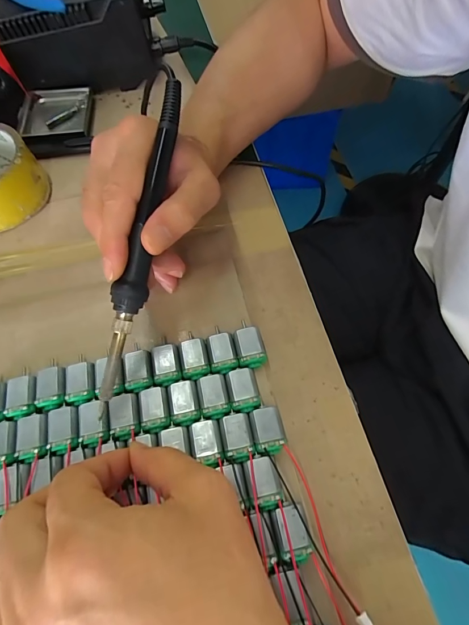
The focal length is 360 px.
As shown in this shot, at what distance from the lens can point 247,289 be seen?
0.920 feet

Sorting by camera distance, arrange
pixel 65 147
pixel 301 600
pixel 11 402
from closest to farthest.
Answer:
pixel 301 600 < pixel 11 402 < pixel 65 147

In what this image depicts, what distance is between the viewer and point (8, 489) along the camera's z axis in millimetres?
217

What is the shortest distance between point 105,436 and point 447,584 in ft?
1.63

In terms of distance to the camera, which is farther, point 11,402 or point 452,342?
point 452,342

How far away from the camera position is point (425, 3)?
23.7 centimetres

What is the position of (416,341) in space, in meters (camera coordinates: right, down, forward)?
(0.176, 0.026, 0.358)

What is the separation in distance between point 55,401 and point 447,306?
310 millimetres

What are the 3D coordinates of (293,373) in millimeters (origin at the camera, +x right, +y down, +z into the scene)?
(41, 41, 256)

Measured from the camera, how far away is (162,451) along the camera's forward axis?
0.20 meters

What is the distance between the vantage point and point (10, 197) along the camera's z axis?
0.928 ft

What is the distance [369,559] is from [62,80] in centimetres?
48.5

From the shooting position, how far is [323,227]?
16.66 inches

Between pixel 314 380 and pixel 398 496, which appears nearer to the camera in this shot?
pixel 314 380

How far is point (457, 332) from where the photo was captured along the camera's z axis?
0.31 meters

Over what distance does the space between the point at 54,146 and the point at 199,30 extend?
0.40 meters

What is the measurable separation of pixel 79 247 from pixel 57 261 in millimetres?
20

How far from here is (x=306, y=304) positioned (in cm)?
27.7

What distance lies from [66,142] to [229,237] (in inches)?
7.56

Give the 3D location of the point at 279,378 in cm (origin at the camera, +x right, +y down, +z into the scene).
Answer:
(3.1, 4.4, 25.5)

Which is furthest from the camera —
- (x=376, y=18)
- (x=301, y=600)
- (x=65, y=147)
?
(x=65, y=147)

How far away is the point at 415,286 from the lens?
0.37 metres

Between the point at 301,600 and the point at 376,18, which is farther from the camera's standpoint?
the point at 376,18
